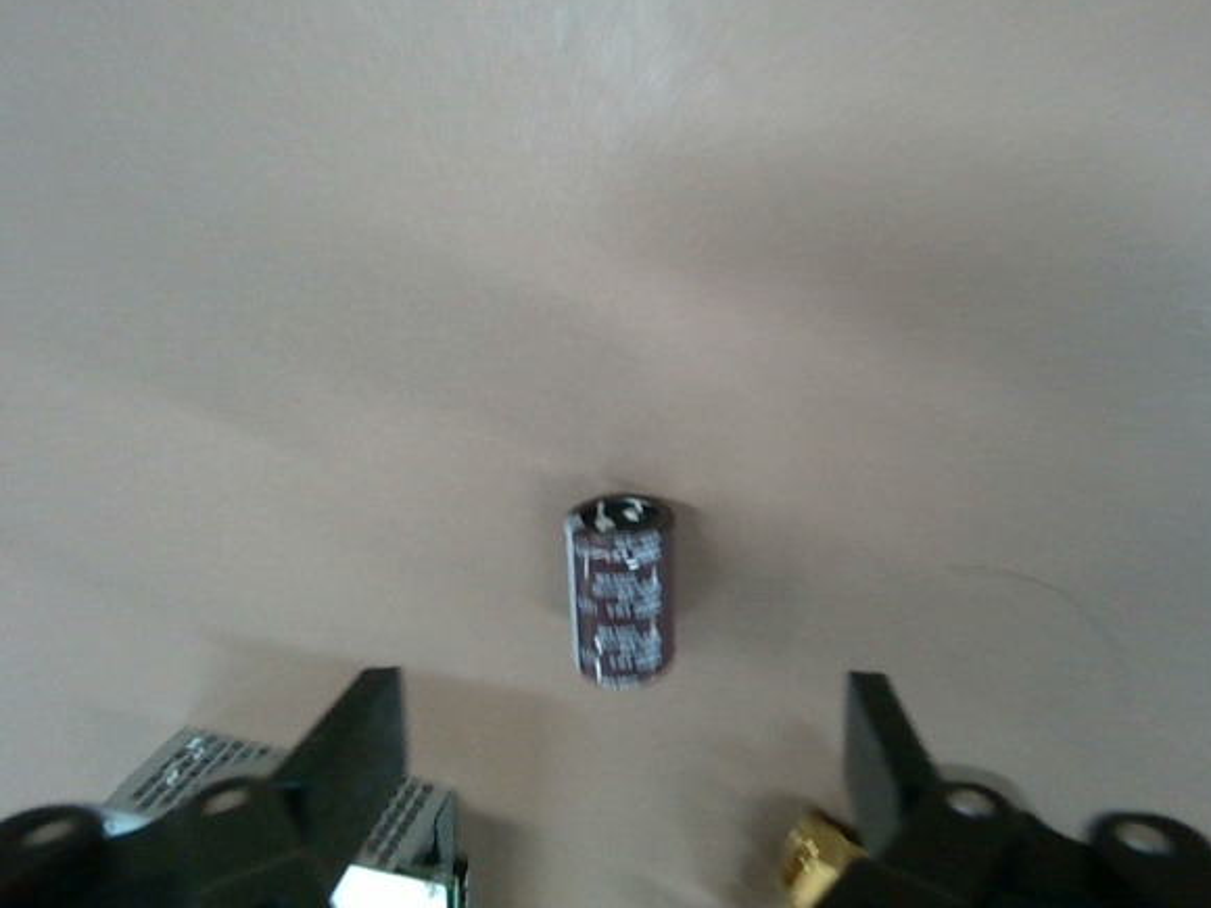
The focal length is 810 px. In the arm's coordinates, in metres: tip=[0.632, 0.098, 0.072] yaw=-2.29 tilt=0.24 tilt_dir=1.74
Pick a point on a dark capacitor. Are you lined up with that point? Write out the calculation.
Dark capacitor: at (621, 589)
Going straight down, the gripper lands at: (674, 574)
Offset right in the image ≈ -0.013 m
Offset up in the image ≈ -0.001 m
Image right, in the arm's axes = (cos(yaw), sin(yaw)) = (cos(-2.29), sin(-2.29)) = (-0.659, -0.752)
Image up, in the arm's axes = (-sin(yaw), cos(yaw)) = (0.752, -0.659)
Move = offset right × image right + offset up × image up = -0.013 × (-0.659, -0.752) + (-0.001) × (0.752, -0.659) = (0.008, 0.010) m
Target = tip + move = (0.632, 0.098) + (0.008, 0.010) = (0.640, 0.108) m
Length of the move = √(0.008² + 0.010²) = 0.013 m
Lined up (within 0.02 m)? 0.013 < 0.02, so yes
